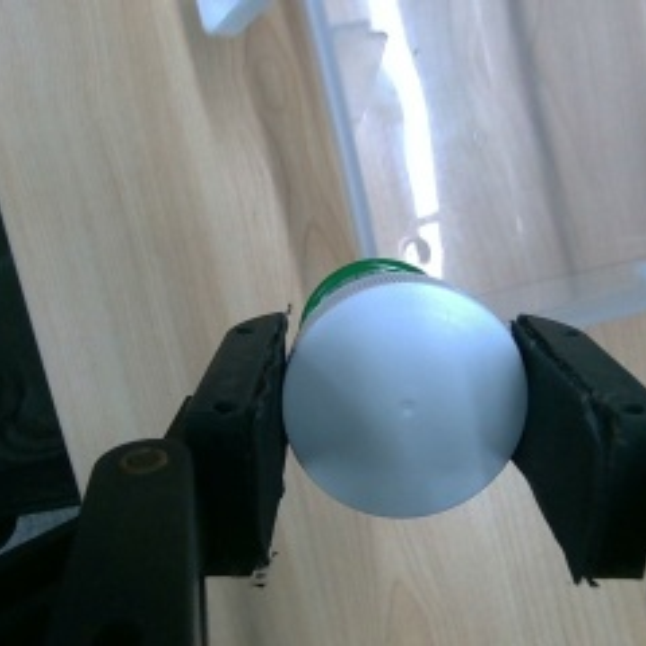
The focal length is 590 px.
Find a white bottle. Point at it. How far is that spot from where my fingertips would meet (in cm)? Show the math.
Where the fingertips would meet: pixel (395, 356), depth ≈ 11.2 cm
White bottle: pixel (405, 397), depth ≈ 8.9 cm
Ahead = object depth - fingertip depth = 8.9 - 11.2 = -2.3 cm
Right of the fingertips ≈ 0.0 cm
Down from the fingertips ≈ 0.5 cm
Total distance = √(ahead² + right² + down²) = √((-2.3)² + 0.0² + 0.5²) = 2.4 cm
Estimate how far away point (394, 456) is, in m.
0.091
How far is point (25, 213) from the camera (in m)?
0.263
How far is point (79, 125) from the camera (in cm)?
26.2
